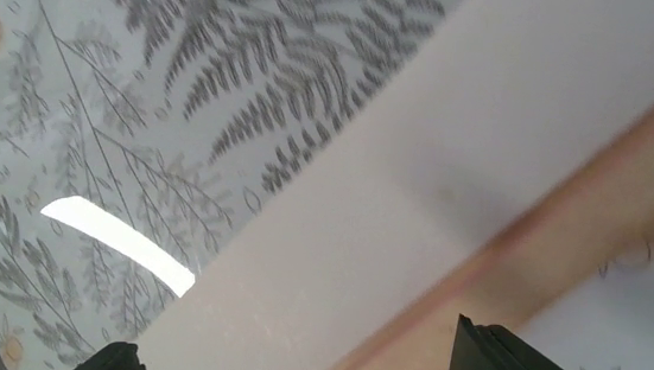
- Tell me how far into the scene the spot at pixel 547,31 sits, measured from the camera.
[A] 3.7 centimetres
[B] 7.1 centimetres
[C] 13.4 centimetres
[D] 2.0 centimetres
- [C] 13.4 centimetres
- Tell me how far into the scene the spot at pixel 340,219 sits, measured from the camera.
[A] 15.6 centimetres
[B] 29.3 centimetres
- [A] 15.6 centimetres
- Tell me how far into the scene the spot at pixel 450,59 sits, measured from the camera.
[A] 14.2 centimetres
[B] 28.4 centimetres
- [A] 14.2 centimetres
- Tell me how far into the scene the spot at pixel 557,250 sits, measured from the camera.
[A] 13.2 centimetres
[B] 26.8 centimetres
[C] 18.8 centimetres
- [A] 13.2 centimetres
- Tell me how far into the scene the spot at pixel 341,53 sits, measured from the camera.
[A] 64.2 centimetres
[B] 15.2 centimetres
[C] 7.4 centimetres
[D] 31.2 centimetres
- [B] 15.2 centimetres
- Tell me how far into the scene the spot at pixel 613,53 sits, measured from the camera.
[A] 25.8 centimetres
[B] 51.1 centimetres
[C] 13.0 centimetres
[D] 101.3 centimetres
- [C] 13.0 centimetres
